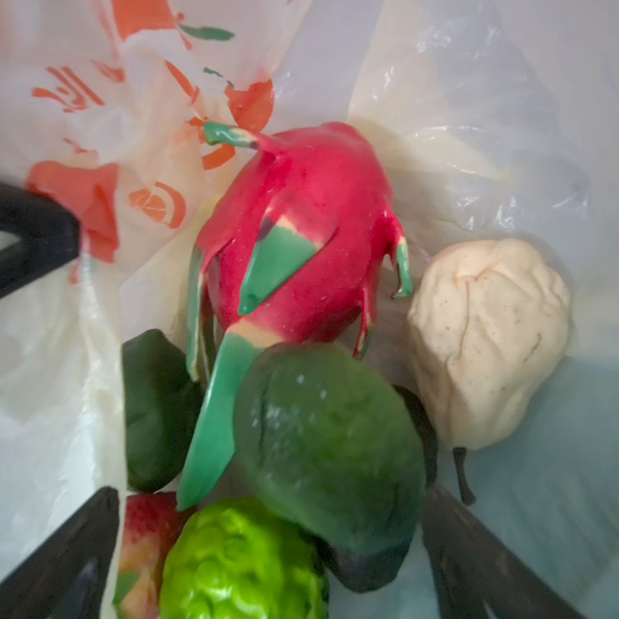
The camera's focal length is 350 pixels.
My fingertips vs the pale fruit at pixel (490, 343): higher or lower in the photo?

The fingertips are lower in the photo.

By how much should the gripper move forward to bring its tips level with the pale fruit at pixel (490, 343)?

Looking down the gripper's axis, the fingertips are behind the pale fruit at pixel (490, 343) by 53 mm.

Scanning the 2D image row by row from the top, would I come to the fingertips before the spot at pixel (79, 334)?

No.

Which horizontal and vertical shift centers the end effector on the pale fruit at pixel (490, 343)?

In the wrist camera view, aligning the jaws with the pale fruit at pixel (490, 343) takes a move of 88 mm to the right and 14 mm up.

